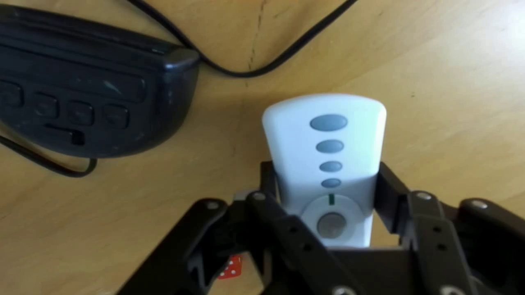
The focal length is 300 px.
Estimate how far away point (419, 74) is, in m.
0.180
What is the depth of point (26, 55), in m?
0.130
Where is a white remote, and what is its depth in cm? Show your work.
Pixel: (323, 127)
Edge pixels: (273, 162), (376, 175)
Size in the image = sqrt((376 - 273)^2 + (175 - 162)^2) = 104 px
Real size ≈ 5.3 cm
Depth = focal length * real size / size in the image = 300 * 5.3 / 104 = 15.3 cm
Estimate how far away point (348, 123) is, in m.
0.146
